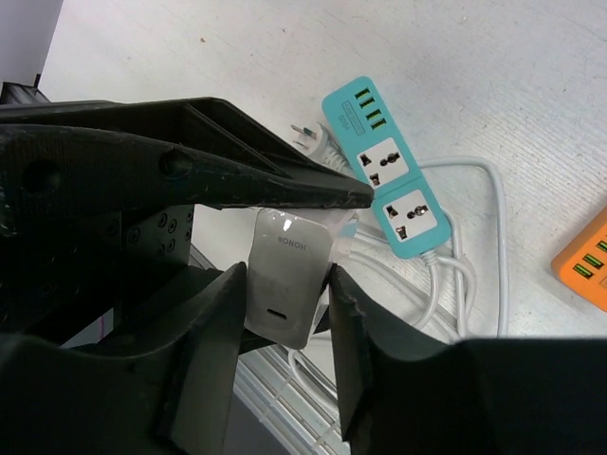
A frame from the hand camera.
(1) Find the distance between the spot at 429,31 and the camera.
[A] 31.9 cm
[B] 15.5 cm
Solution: [A] 31.9 cm
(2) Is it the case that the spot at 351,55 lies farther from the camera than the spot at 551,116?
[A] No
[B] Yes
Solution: [B] Yes
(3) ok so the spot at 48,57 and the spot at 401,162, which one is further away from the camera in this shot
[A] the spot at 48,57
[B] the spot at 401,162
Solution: [A] the spot at 48,57
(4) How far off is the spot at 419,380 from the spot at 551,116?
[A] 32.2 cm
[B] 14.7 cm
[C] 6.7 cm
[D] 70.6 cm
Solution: [A] 32.2 cm
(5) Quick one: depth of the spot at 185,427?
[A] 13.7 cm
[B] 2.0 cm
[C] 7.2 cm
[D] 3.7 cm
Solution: [C] 7.2 cm
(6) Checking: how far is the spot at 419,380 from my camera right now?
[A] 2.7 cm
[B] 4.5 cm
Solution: [B] 4.5 cm
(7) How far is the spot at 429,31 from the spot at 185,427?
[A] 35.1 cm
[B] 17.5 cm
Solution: [A] 35.1 cm
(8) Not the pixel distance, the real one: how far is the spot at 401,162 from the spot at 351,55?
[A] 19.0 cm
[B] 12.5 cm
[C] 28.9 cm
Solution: [B] 12.5 cm
